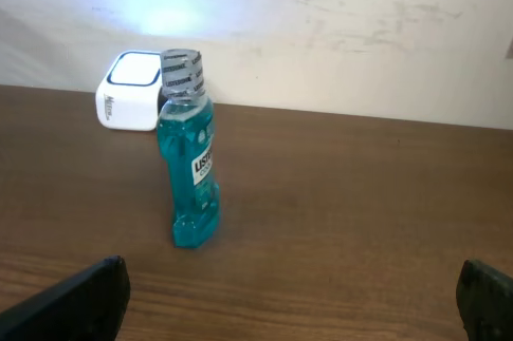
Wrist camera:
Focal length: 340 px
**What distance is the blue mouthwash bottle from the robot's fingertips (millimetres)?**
196

